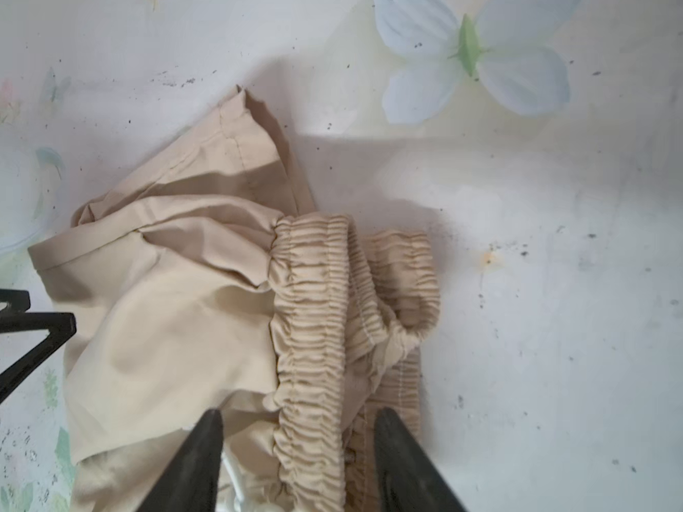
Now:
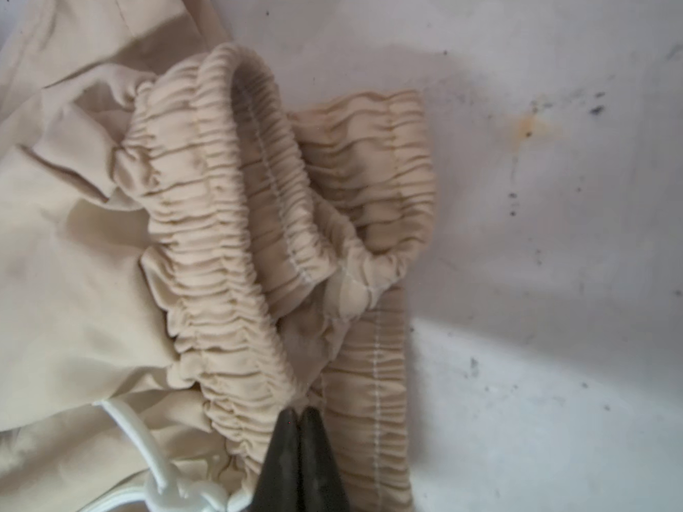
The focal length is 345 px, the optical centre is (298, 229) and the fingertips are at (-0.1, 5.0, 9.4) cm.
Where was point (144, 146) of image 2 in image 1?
[288, 259]
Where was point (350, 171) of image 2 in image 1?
[389, 279]
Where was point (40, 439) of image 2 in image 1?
[131, 458]
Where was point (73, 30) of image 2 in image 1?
[203, 166]
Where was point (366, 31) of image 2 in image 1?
[393, 189]
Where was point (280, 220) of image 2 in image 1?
[358, 306]
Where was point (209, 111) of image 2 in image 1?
[336, 249]
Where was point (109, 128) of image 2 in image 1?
[260, 245]
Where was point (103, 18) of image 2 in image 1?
[229, 165]
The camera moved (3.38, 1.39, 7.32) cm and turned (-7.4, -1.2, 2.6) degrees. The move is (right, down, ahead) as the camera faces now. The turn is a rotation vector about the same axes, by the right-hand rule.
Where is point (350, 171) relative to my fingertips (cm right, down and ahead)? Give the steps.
Same point in image 1: (389, 279)
Lens distortion: small, but non-square pixels can throw off triangulation
Depth: about 10.5 cm
Right of the camera: about 1.6 cm
Down from the camera: about -1.6 cm
From the fingertips = (right, down, depth) - fingertips = (1.6, -1.6, 10.5) - (-0.1, 5.0, 9.4) = (1.7, -6.6, 1.1) cm
Between the fingers? no
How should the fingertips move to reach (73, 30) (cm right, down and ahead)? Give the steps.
Same point in image 1: (203, 166)
Lens distortion: small
With the camera's turn undone = (203, 166) rotated by (7.4, 1.2, -2.6) degrees = (204, 123)
Shift in x = 204 - 73 = 131 px
Pixels from centre = 204 - 298 = -94 px
Depth = (focal length * move right - pixels from centre * move ahead) / shift = (345 * 3.38 - (-94) * 7.32) / 131 = (1166.1 - (-688.08)) / 131 = 1854.18 / 131 = 14.2 cm
Right of the camera: about -9.3 cm
Down from the camera: about -7.7 cm
From the fingertips = (right, down, depth) - fingertips = (-9.3, -7.7, 14.2) - (-0.1, 5.0, 9.4) = (-9.2, -12.7, 4.8) cm
Between the fingers? no
